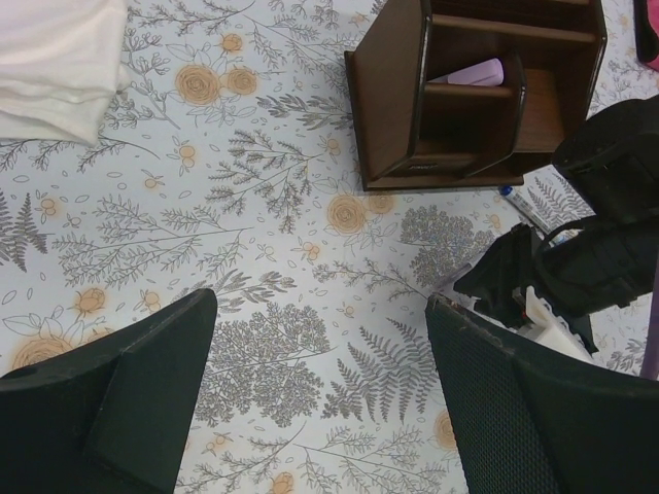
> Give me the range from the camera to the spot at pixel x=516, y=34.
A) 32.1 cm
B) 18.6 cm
A
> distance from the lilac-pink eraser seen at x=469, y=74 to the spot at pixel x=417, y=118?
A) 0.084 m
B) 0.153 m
A
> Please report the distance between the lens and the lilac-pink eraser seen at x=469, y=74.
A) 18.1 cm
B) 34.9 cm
B
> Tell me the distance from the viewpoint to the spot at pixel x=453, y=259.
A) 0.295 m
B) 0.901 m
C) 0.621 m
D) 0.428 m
D
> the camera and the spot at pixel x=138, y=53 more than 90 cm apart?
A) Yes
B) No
B
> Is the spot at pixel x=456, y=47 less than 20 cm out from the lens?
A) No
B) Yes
A
